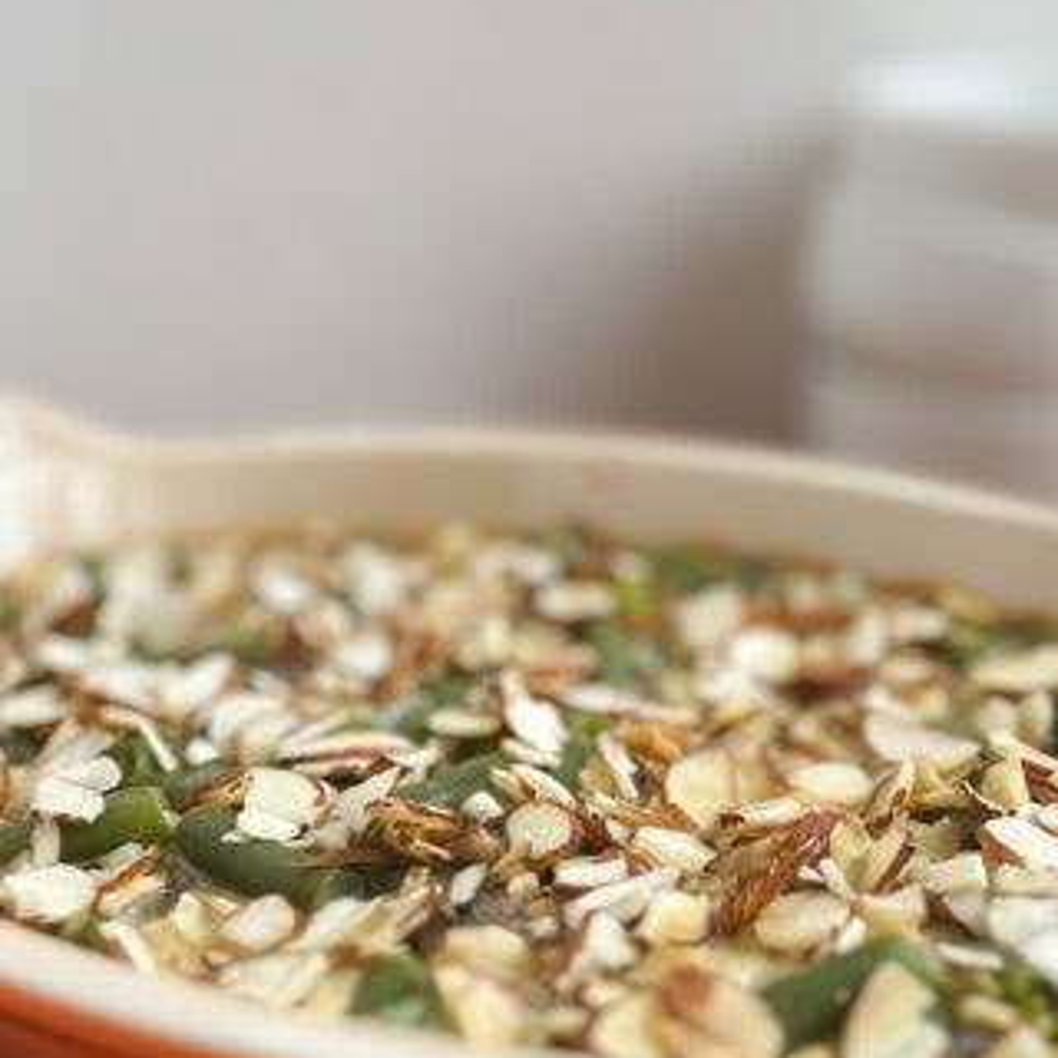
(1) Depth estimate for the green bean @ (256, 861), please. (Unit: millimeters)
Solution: 430 mm
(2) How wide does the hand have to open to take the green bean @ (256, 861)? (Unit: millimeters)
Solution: 8 mm
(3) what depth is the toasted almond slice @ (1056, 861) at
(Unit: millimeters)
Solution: 420 mm
